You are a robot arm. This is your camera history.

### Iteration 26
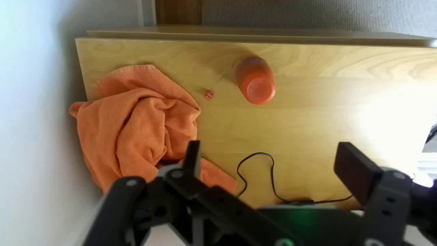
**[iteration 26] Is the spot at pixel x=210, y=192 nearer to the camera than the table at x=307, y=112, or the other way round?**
The spot at pixel x=210, y=192

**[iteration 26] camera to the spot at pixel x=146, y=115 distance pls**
Approximately 515 millimeters


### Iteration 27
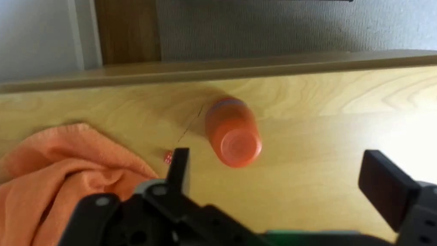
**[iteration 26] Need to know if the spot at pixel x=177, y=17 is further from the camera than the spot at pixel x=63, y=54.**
Yes


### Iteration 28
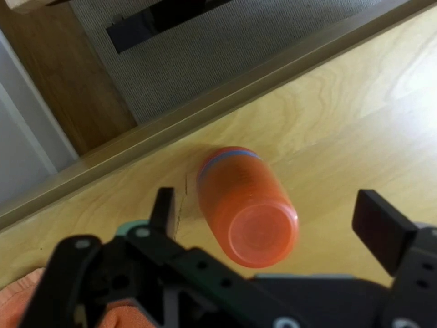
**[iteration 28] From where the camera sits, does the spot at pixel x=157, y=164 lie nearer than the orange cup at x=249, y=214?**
No


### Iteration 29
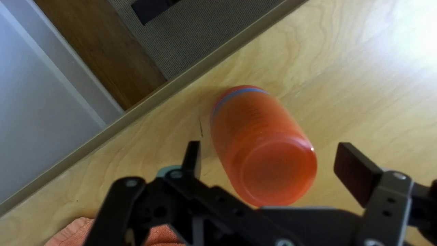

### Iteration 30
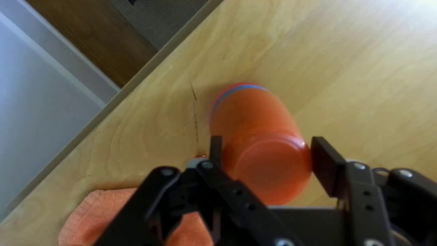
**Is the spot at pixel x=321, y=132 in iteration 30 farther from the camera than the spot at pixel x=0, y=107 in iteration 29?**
No


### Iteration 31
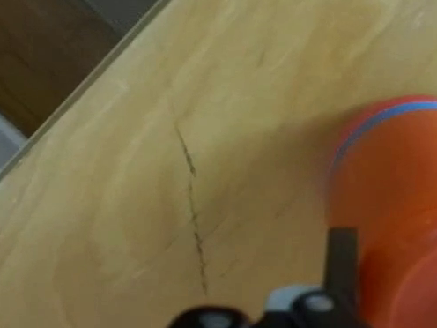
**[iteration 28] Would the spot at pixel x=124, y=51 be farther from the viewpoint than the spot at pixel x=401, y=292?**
Yes

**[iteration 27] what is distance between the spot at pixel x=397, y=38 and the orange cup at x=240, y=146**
Approximately 1146 millimeters

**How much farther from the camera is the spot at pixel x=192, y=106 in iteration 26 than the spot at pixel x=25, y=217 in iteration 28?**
230 millimeters

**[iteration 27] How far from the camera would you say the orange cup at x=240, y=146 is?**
Approximately 384 millimeters

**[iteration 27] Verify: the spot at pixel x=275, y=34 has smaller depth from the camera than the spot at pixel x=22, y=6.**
No

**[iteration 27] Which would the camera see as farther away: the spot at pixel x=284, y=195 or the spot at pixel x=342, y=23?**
The spot at pixel x=342, y=23

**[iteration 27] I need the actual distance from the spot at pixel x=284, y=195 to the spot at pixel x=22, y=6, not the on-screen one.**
Approximately 707 millimeters

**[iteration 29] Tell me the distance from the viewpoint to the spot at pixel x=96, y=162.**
Approximately 276 millimeters

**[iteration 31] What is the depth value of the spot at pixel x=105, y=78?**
Approximately 276 millimeters

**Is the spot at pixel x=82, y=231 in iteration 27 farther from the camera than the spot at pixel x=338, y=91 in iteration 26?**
No

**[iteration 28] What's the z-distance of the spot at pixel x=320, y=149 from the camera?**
Approximately 346 millimeters

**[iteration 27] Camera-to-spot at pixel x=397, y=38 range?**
Approximately 1244 millimeters

